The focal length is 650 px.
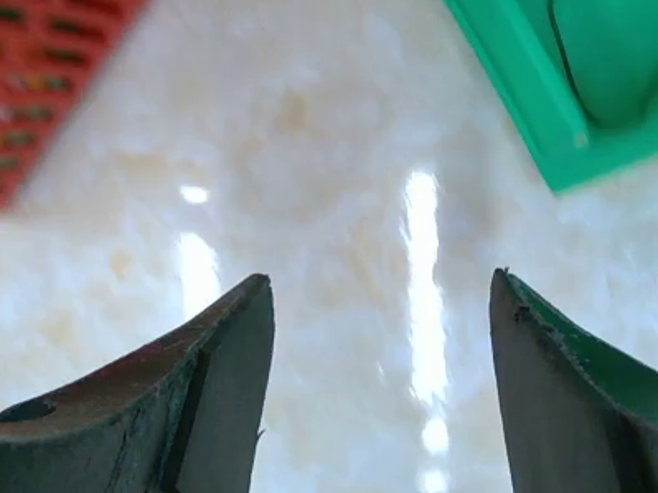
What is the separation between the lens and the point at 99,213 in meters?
0.321

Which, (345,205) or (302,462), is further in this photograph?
(302,462)

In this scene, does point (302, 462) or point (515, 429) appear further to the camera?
point (302, 462)

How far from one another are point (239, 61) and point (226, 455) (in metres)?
0.216

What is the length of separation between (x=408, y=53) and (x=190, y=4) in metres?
0.104

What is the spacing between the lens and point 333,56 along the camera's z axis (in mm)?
276

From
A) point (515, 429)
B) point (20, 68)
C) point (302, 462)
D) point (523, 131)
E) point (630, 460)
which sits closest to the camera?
point (630, 460)

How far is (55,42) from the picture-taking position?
0.258m

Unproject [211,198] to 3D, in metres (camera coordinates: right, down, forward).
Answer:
(-0.053, -0.022, 0.302)

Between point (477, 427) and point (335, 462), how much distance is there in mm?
67

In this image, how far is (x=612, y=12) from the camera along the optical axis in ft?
0.774

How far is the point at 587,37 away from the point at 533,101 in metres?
0.050

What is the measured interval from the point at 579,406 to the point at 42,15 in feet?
0.768

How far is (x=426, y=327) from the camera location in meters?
0.278

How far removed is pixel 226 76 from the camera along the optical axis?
292 mm

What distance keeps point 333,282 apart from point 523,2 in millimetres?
142

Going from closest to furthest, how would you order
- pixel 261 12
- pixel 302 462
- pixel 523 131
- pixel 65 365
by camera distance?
pixel 523 131 < pixel 261 12 < pixel 302 462 < pixel 65 365

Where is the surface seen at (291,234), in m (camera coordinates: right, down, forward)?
(-0.016, -0.005, 0.292)

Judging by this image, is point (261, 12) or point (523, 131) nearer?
point (523, 131)

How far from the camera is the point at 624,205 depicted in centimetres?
24.6

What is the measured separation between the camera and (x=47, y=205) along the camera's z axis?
0.330 metres

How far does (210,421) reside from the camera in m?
0.098

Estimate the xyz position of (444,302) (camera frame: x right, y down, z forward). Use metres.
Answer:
(0.049, 0.024, 0.274)
